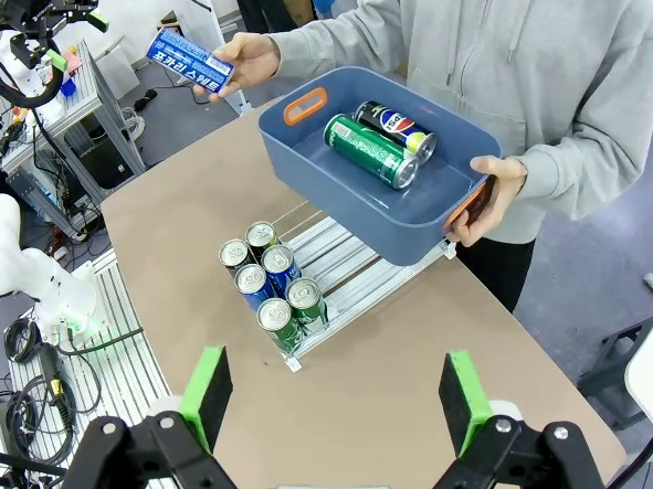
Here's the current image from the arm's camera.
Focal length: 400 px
Input: The spot at pixel [610, 396] — depth?
Output: approximately 127.8 cm
Input: Of the spot at pixel [335, 265] and the spot at pixel [620, 437], which has the smaller depth?
Output: the spot at pixel [335, 265]
Input: Is the spot at pixel [270, 314] in excess of 80 cm from the lens? True or false?
Output: false
Input: Is the spot at pixel [607, 455] less than 21 cm out from the lens? True or false?
Output: false
Input: Identify the one closer to the camera: the spot at pixel [421, 98] or the spot at pixel [176, 142].
Output: the spot at pixel [421, 98]
Input: The spot at pixel [610, 396] and the spot at pixel [421, 98]: distance?
Output: approximately 155.3 cm
